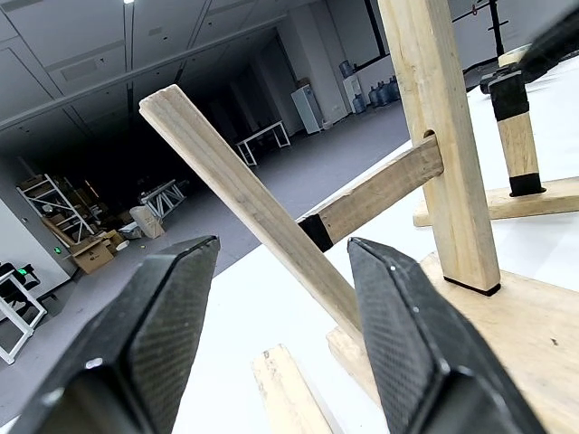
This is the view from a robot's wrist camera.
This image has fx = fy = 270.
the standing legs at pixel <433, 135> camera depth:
18.9 cm
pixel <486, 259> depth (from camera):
19.6 cm
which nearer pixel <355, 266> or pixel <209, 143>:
Pixel <355, 266>
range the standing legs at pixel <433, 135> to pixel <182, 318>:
19.5 cm
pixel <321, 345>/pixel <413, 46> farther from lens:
Pixel <321, 345>
